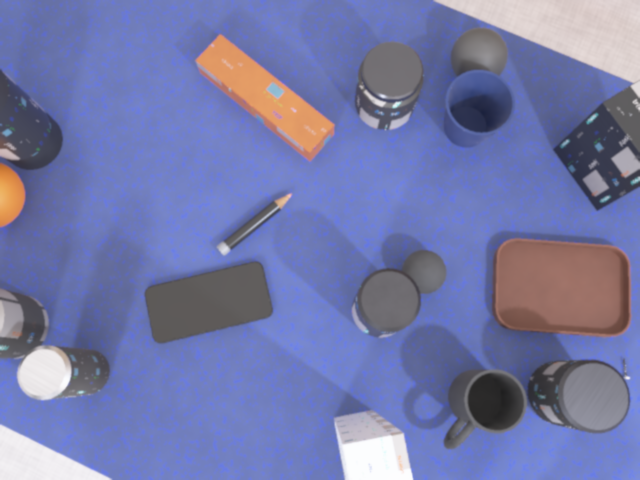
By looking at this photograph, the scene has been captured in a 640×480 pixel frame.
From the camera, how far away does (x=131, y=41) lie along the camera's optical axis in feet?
2.85

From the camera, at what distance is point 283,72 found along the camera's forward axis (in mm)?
862

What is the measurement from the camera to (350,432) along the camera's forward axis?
1.879 ft

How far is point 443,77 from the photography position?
861 millimetres

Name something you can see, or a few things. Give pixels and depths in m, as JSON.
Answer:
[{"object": "ball", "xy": [425, 270], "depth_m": 0.760}, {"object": "box", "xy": [265, 97], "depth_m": 0.816}]

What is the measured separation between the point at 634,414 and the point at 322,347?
1.225 feet

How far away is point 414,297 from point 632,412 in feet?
1.05

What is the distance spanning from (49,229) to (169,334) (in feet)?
0.66

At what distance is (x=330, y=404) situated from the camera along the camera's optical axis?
782mm

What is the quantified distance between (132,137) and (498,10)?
1135mm

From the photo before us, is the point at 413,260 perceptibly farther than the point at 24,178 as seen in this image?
No

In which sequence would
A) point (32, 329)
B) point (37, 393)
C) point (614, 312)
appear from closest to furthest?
point (37, 393)
point (32, 329)
point (614, 312)

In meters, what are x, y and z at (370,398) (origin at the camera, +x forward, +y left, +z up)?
(0.784, -0.059, -0.186)

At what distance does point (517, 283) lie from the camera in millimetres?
807

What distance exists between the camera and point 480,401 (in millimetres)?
779

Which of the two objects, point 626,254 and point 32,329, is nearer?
point 32,329

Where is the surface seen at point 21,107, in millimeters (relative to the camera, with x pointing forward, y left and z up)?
(727, 325, 144)

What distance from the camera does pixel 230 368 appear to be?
0.79 m
